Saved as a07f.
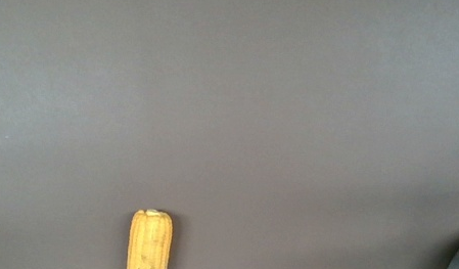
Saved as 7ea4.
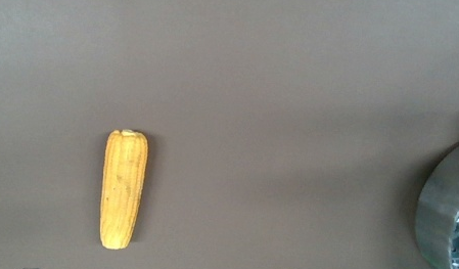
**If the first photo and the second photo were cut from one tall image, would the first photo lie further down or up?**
up

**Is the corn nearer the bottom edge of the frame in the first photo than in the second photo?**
yes

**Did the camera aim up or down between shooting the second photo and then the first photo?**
up

